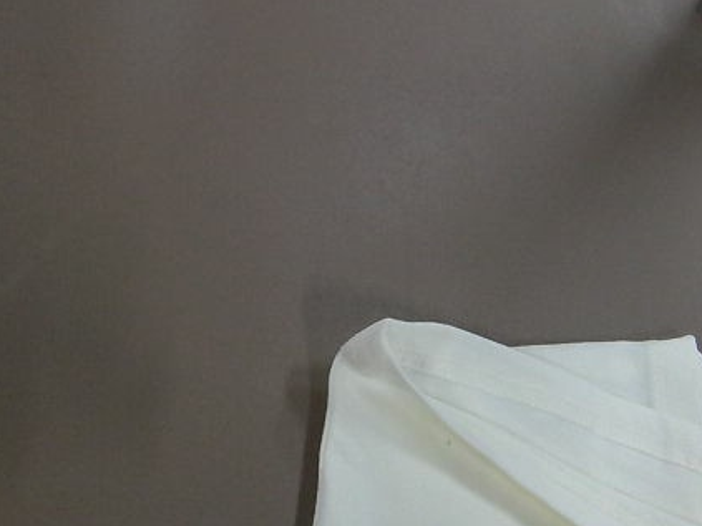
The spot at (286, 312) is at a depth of 0.284 m.
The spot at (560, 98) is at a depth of 0.392 m.
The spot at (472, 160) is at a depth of 0.352 m.
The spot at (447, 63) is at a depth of 0.367 m.
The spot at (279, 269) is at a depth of 0.289 m.
